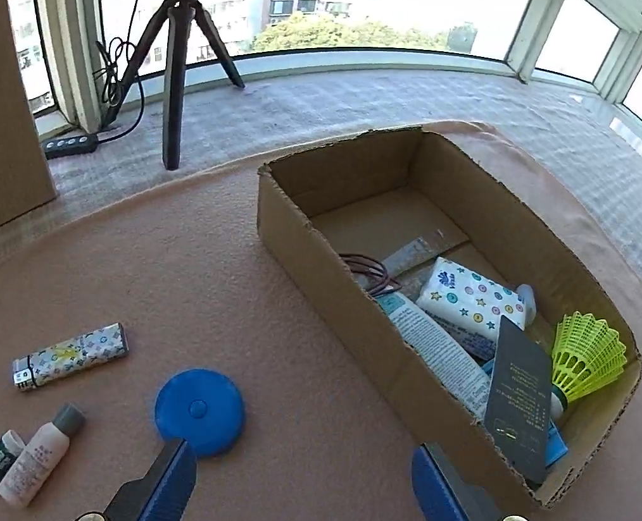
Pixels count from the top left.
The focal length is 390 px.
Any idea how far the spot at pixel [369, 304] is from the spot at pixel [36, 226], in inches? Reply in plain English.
As the crow flies, the spot at pixel [369, 304] to the spot at pixel [36, 226] is 11.4 inches.
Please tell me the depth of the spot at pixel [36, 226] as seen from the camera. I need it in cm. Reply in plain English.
The range from the camera to the spot at pixel [36, 226] is 27.6 centimeters.
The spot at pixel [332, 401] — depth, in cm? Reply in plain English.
The spot at pixel [332, 401] appears at a camera distance of 21.6 centimeters.
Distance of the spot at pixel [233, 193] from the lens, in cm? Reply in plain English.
The spot at pixel [233, 193] lies at roughly 32.0 centimeters from the camera.
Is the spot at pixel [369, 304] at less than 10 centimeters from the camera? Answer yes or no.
No.
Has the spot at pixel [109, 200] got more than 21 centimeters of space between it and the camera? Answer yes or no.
Yes.
